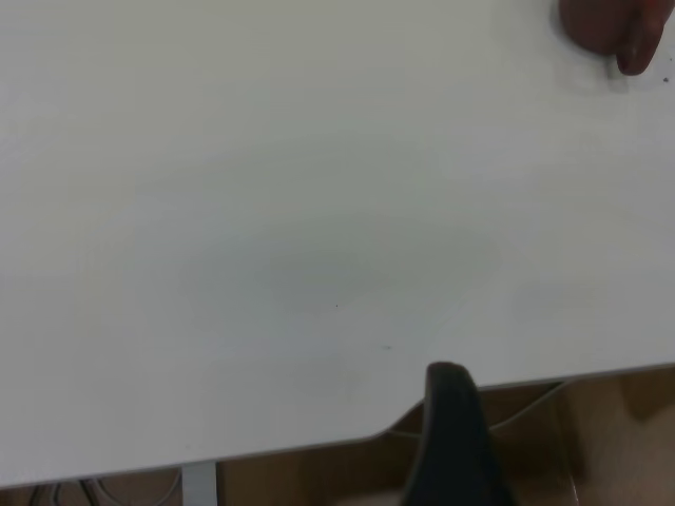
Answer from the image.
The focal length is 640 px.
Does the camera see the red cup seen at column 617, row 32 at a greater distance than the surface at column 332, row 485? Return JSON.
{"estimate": false}
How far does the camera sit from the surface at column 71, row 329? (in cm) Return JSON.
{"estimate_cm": 45.5}
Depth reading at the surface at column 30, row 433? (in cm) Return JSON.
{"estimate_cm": 42.9}
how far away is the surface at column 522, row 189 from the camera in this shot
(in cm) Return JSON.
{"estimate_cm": 49.2}
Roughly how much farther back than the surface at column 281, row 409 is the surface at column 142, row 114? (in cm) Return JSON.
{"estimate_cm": 8.8}
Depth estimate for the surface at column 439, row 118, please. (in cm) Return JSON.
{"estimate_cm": 51.6}
